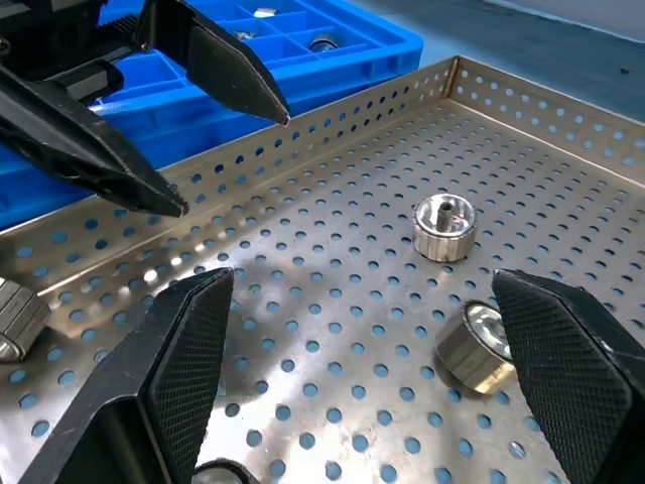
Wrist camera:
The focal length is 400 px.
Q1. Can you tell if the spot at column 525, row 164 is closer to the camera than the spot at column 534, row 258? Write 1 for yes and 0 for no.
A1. 0

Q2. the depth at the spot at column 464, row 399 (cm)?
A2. 17.0 cm

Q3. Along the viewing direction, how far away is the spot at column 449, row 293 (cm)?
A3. 20.9 cm

